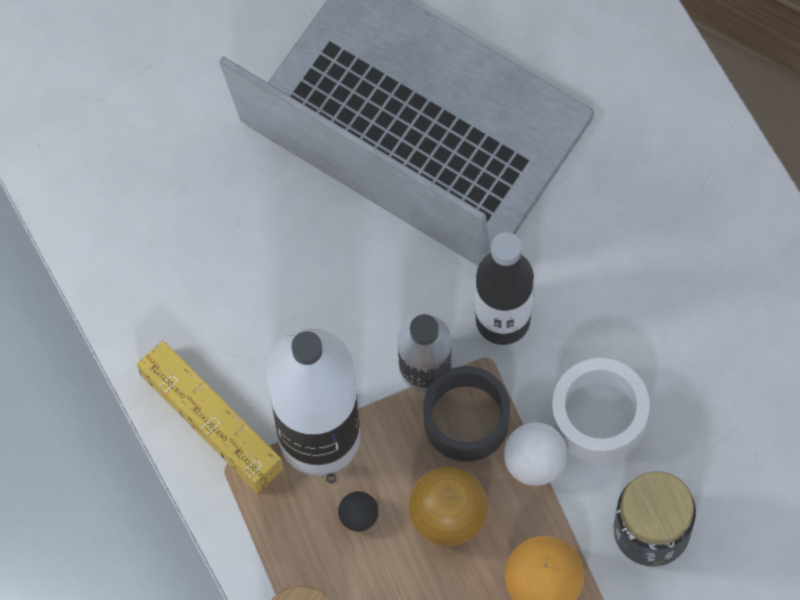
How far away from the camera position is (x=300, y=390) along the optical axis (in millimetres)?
3112

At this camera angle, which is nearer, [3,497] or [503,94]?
[503,94]

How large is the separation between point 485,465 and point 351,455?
0.470 feet

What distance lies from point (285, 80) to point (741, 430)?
63.5 centimetres

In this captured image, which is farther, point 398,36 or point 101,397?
point 101,397

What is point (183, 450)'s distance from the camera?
11.037 ft

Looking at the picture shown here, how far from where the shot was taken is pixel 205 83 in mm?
3501

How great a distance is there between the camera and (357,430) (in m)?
3.307

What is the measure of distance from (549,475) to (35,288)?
1.013 m

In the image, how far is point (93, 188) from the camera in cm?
346.2

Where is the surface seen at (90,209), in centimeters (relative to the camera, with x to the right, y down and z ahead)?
(-33.9, -9.9, 345.5)

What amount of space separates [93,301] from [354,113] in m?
0.354

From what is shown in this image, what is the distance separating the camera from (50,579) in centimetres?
394.5

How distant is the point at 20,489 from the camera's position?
13.069 ft

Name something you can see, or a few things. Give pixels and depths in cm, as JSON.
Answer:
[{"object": "jar", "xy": [654, 519], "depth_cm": 322.9}]

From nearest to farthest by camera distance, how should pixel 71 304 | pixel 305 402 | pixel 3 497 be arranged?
pixel 305 402 → pixel 71 304 → pixel 3 497

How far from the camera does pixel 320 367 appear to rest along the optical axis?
309.5cm

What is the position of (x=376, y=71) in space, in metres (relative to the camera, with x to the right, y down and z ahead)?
(-0.026, -0.253, 3.488)
